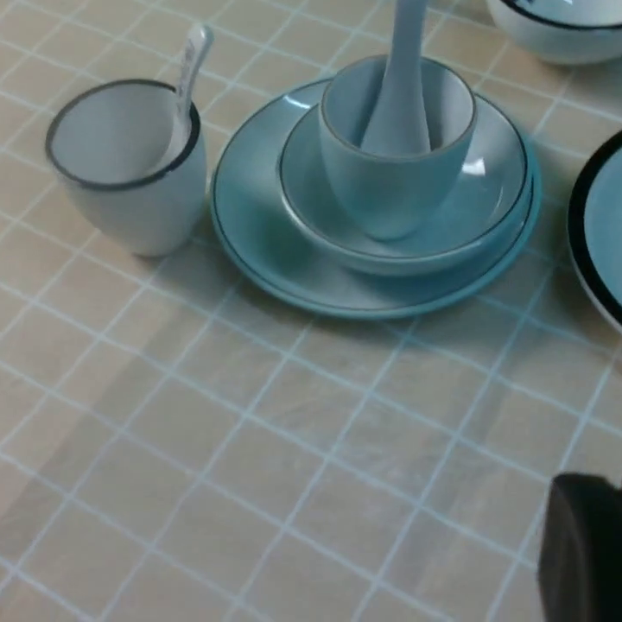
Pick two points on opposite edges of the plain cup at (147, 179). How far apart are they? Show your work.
True size ≈ 9.0 cm
Opposite edges: (96, 87), (183, 242)
Size in the image = sqrt((183 - 96)^2 + (242 - 87)^2) = 178 px
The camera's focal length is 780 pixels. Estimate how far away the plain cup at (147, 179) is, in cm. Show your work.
Distance = focal length * true size / size in the image = 780 * 9.0 / 178 = 39.4 cm
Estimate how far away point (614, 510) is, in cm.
9.5
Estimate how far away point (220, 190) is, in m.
0.444
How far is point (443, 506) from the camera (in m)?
0.357
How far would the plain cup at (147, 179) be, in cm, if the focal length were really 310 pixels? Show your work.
Distance = focal length * true size / size in the image = 310 * 9.0 / 178 = 15.7 cm
